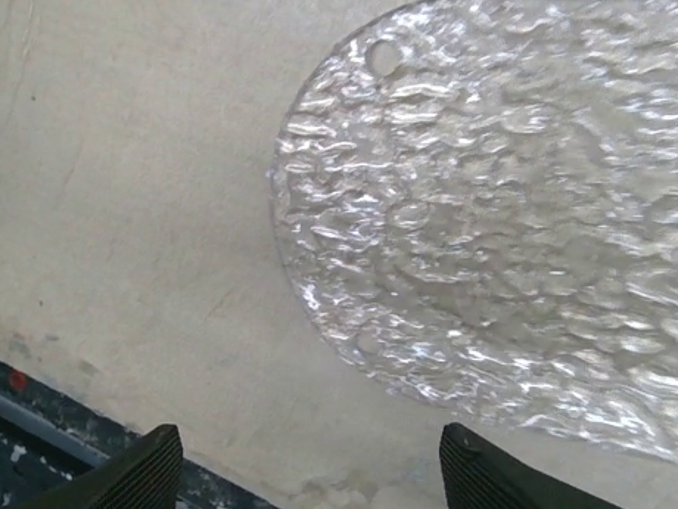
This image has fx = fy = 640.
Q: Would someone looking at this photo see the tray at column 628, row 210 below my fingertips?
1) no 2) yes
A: 1
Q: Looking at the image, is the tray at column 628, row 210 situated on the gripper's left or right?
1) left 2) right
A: 2
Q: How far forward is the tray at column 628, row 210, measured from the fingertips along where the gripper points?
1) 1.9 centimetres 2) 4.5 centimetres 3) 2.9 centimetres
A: 2
